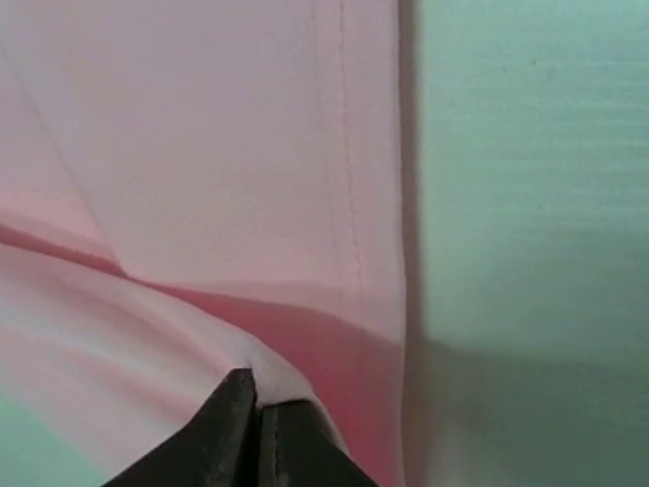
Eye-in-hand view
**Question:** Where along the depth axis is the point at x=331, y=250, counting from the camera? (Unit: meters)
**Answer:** Somewhere near 0.150 m.

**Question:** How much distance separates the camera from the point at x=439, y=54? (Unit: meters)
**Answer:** The point at x=439, y=54 sits about 0.122 m away.

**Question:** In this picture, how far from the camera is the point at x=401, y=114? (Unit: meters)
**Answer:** Somewhere near 0.129 m.

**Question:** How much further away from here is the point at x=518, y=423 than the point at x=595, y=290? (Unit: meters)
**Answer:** About 0.021 m further away.

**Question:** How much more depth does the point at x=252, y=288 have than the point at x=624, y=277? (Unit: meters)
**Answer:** I'd say 0.054 m.

